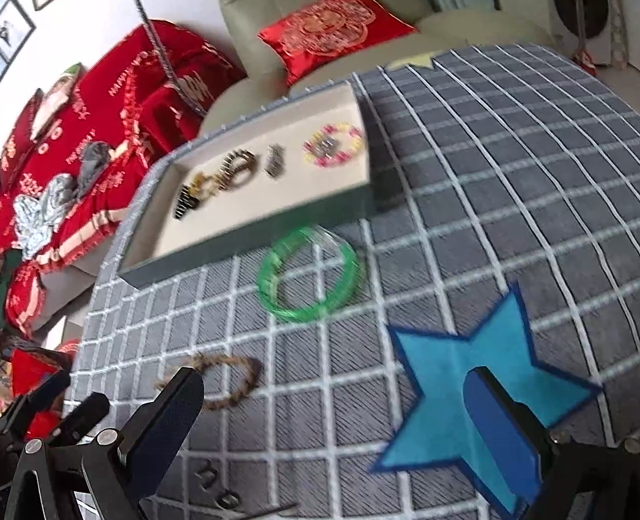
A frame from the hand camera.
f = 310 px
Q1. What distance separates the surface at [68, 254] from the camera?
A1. ~43.8 in

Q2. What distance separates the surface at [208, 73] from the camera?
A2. ~44.3 in

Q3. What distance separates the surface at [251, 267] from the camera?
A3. ~10.1 in

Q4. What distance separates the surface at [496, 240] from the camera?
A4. ~7.1 in

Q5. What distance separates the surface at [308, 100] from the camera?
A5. ~13.8 in

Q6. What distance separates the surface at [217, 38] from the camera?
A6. ~49.2 in

